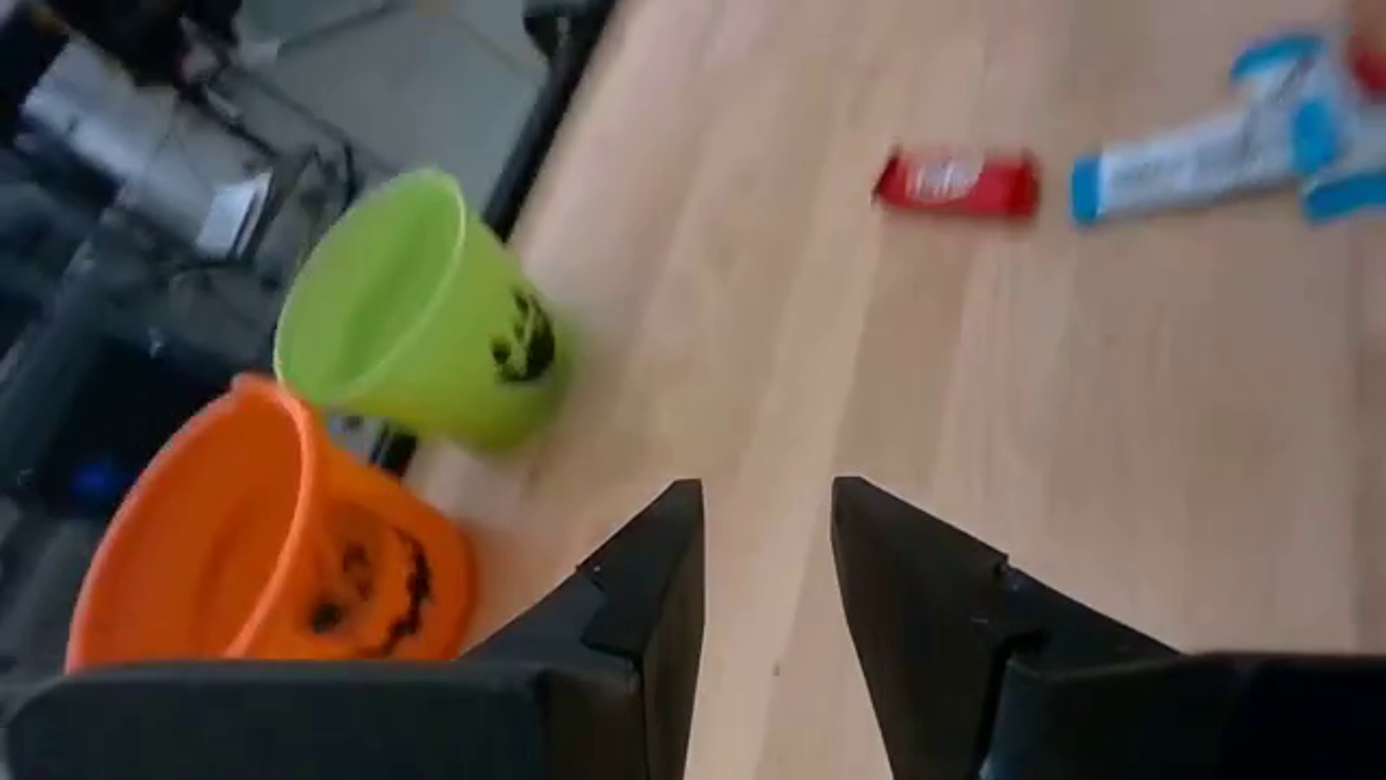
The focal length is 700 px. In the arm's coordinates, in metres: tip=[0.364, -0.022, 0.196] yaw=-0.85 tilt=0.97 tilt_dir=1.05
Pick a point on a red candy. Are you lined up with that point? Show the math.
Red candy: pixel (984, 185)
Spot straight below the gripper: (952, 698)
Error right in the image ≈ 0.060 m
Error up in the image ≈ 0.229 m
Image right, in the arm's axes = (cos(yaw), sin(yaw)) = (cos(-0.85), sin(-0.85)) = (0.660, -0.751)
Image up, in the arm's axes = (-sin(yaw), cos(yaw)) = (0.751, 0.660)
Move = error right × image right + error up × image up = 0.060 × (0.660, -0.751) + 0.229 × (0.751, 0.660) = (0.212, 0.106) m
Target = tip + move = (0.364, -0.022) + (0.212, 0.106) = (0.576, 0.084) m
Length of the move = √(0.212² + 0.106²) = 0.237 m
Lined up (within 0.02 m)? 0.237 ≥ 0.02, so no
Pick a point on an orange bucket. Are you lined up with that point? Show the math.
Orange bucket: pixel (243, 573)
Spot straight below the gripper: (952, 698)
Error right in the image ≈ -0.364 m
Error up in the image ≈ 0.079 m
Image right, in the arm's axes = (cos(yaw), sin(yaw)) = (cos(-0.85), sin(-0.85)) = (0.660, -0.751)
Image up, in the arm's axes = (-sin(yaw), cos(yaw)) = (0.751, 0.660)
Move = error right × image right + error up × image up = -0.364 × (0.660, -0.751) + 0.079 × (0.751, 0.660) = (-0.181, 0.326) m
Target = tip + move = (0.364, -0.022) + (-0.181, 0.326) = (0.183, 0.304) m
Length of the move = √((-0.181)² + 0.326²) = 0.373 m
Lined up (within 0.02 m)? 0.373 ≥ 0.02, so no
